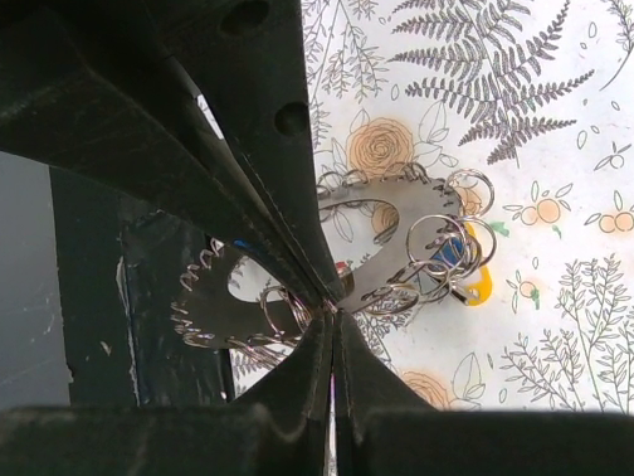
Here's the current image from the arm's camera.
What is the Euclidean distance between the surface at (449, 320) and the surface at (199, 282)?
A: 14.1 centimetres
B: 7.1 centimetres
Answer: A
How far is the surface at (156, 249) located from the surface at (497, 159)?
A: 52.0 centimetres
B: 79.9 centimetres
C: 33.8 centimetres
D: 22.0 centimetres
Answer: D
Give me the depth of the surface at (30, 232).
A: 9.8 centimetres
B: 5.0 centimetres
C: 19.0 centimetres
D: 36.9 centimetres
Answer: D
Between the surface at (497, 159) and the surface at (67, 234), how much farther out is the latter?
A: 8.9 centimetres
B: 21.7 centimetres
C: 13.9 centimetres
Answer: A
